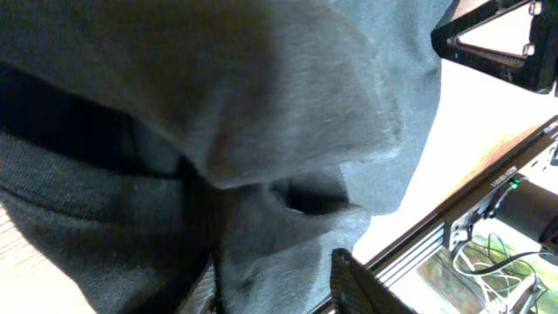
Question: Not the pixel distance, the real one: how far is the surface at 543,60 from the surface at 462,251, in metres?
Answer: The distance is about 0.310 m.

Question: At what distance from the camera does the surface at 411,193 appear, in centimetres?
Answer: It's 31.2 cm away.

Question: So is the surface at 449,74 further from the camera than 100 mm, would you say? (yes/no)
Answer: yes

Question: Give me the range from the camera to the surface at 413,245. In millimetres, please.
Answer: The camera is 342 mm from the surface at 413,245.

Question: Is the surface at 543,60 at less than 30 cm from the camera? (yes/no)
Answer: yes

